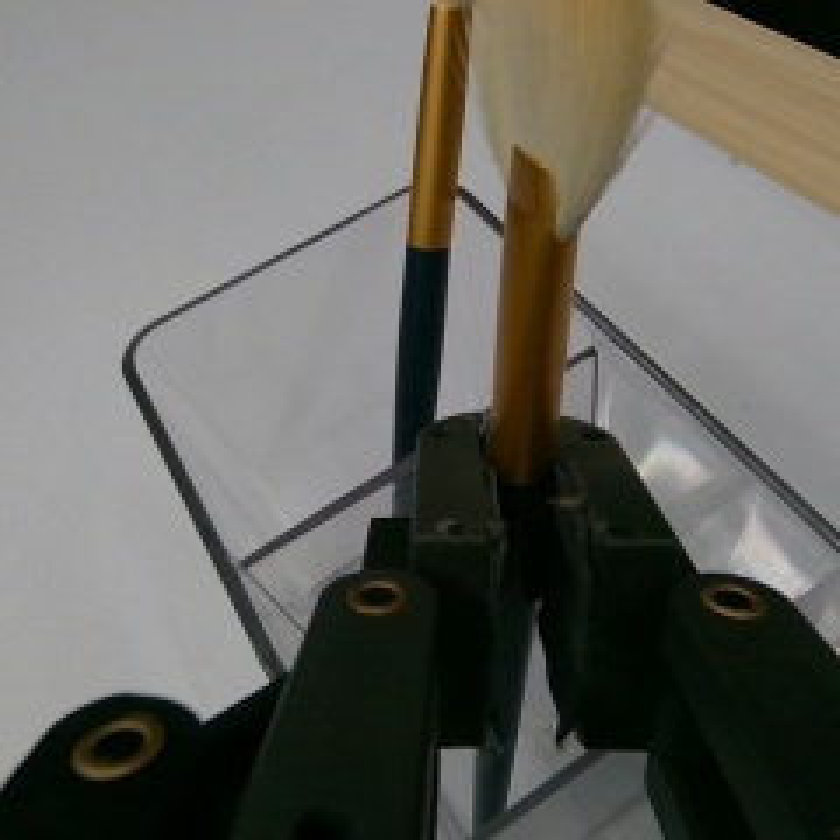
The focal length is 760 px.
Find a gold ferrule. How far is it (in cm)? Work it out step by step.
Pixel: (540, 257)
Edges: (521, 484), (546, 170)
Size in pixels = √((546 − 521)² + (484 − 170)²) = 315 px
Actual size ≈ 3.7 cm
Depth = focal length × actual size ÷ size in pixels = 760 × 3.7 ÷ 315 = 8.9 cm
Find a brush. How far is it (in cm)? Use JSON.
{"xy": [446, 43], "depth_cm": 8.9}
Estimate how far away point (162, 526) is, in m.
0.220
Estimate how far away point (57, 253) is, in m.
0.302
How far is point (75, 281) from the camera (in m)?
0.291
